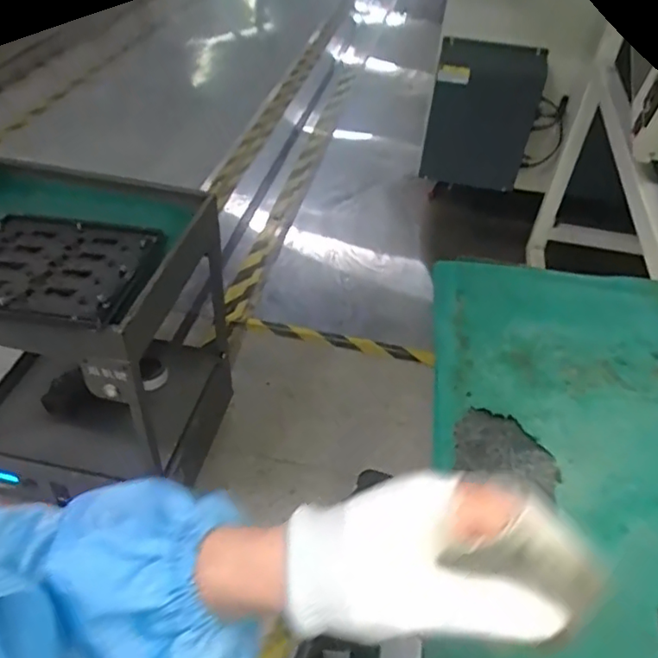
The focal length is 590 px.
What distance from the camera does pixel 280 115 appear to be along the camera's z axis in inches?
95.19

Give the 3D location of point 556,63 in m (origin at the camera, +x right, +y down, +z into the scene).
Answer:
(0.599, -0.699, 1.545)

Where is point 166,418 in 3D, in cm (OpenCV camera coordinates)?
(-34.6, 19.0, 124.8)

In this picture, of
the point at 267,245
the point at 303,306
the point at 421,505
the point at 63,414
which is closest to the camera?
the point at 421,505

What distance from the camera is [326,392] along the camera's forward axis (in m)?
1.483

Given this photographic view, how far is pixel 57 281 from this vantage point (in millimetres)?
885

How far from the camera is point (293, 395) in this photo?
1469 mm

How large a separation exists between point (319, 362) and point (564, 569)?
129.7cm

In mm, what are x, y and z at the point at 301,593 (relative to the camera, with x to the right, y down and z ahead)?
(-12, 118, 261)

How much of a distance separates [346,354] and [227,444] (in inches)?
15.98

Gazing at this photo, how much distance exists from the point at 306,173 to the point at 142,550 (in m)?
2.044

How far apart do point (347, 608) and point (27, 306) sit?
2.550ft

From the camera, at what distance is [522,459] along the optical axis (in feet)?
1.597

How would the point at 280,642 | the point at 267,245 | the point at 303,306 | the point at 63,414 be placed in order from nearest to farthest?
the point at 280,642, the point at 63,414, the point at 303,306, the point at 267,245

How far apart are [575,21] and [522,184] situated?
0.455 meters

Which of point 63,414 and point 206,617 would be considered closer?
point 206,617

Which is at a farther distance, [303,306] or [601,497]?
[303,306]

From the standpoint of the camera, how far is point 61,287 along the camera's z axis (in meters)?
0.881

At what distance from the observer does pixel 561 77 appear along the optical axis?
5.129 feet

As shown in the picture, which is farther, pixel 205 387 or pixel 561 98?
pixel 561 98

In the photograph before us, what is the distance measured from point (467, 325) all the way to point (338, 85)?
2.267 metres

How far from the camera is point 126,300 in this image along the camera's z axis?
33.34 inches

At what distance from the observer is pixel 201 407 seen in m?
1.282
